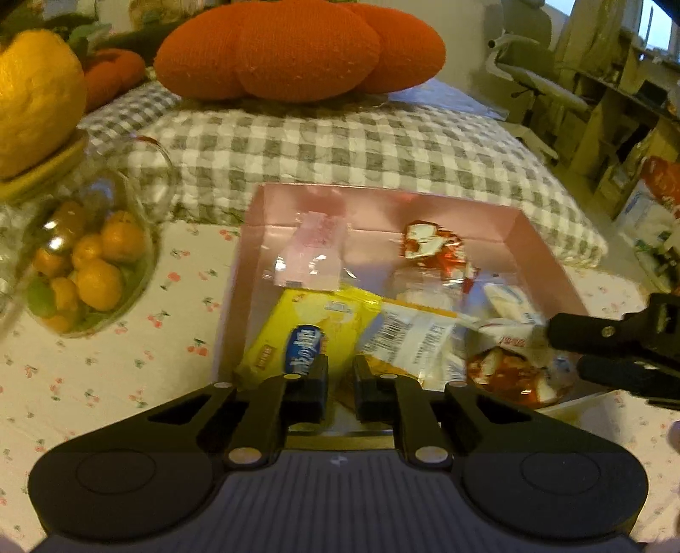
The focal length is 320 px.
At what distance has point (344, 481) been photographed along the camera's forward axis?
0.05 metres

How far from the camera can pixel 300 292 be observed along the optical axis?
195 mm

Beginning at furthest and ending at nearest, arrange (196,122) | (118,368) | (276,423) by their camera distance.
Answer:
1. (196,122)
2. (118,368)
3. (276,423)

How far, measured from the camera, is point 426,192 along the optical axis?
10.15 inches

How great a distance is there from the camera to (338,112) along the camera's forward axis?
11.78 inches

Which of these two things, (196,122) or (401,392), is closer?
(401,392)

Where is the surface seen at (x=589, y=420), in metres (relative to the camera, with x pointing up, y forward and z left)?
(-0.102, 0.170, -0.196)

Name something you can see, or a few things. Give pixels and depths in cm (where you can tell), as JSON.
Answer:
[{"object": "orange-shaped lid", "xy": [34, 98]}, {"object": "orange pumpkin pillow", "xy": [298, 47], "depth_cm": 20.9}, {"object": "grey checked cushion", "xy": [340, 145], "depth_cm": 26.4}, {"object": "yellow packet", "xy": [315, 328], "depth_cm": 18.0}, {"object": "pale pink packet", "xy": [315, 251], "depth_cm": 20.2}, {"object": "pink box", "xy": [383, 200], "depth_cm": 25.8}]

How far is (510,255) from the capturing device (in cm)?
27.6

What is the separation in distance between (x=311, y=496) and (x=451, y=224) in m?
0.27

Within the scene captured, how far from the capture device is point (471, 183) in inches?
10.78

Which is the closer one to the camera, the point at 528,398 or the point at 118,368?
the point at 528,398

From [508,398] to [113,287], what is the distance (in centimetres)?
26.5

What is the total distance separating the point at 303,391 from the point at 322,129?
25.2 cm

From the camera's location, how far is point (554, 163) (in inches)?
58.48

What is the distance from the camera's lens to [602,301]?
0.26 metres

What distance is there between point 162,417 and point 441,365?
143 millimetres

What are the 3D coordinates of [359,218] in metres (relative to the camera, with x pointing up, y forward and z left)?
(0.060, 0.266, -0.019)
